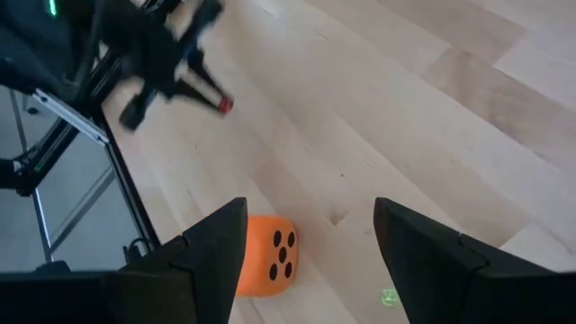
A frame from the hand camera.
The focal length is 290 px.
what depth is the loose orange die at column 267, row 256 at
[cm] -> I'd estimate 28.1 centimeters.
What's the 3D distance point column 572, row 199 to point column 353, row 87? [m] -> Around 0.233 meters.
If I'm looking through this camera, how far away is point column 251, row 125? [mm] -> Roughly 423 millimeters from the viewpoint.
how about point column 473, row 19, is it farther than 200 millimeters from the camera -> yes
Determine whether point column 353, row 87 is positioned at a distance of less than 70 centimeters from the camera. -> yes
